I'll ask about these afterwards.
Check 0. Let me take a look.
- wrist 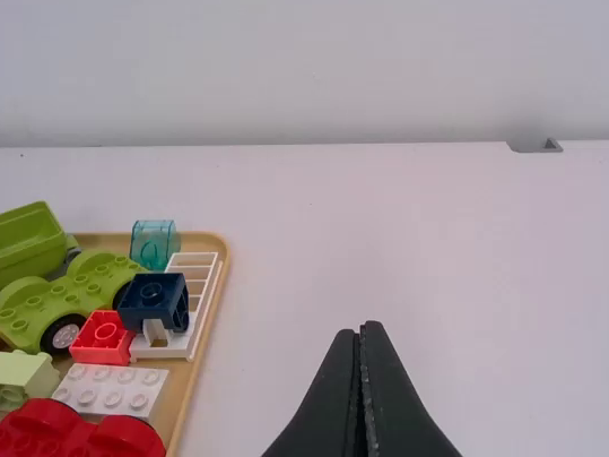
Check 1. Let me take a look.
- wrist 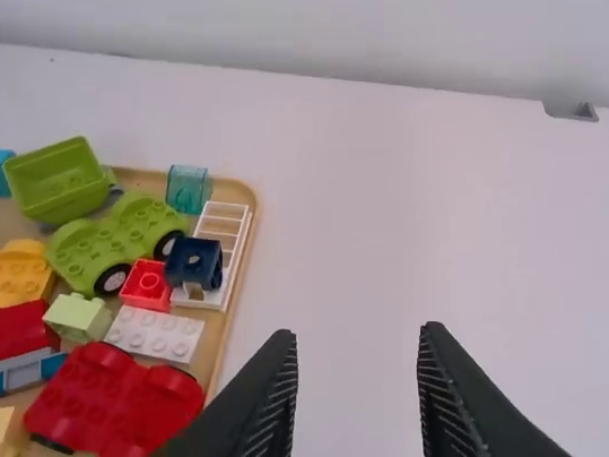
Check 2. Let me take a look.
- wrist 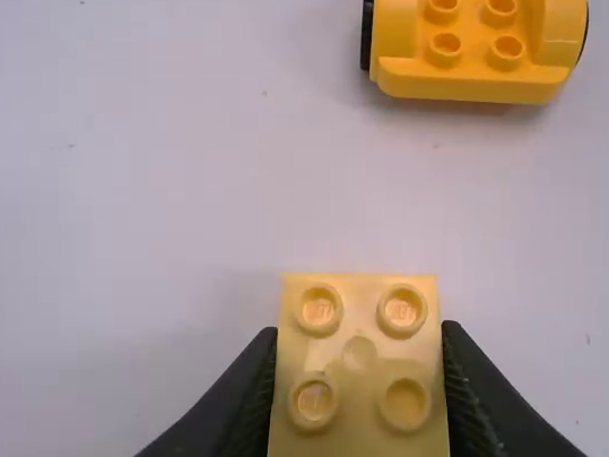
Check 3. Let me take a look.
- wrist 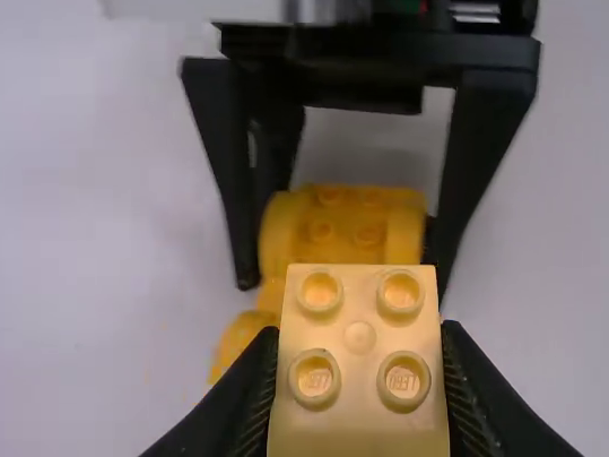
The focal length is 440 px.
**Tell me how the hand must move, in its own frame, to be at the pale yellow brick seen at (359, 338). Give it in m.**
Relative to the gripper's fingertips, the pale yellow brick seen at (359, 338) is positioned 0.000 metres to the left, 0.004 metres up and 0.001 metres back.

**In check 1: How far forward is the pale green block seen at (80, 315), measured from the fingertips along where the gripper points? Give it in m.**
In the gripper's forward direction, the gap from the tips to the pale green block seen at (80, 315) measures 0.158 metres.

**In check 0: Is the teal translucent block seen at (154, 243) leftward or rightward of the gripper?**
Measured against the claw, the teal translucent block seen at (154, 243) lies left.

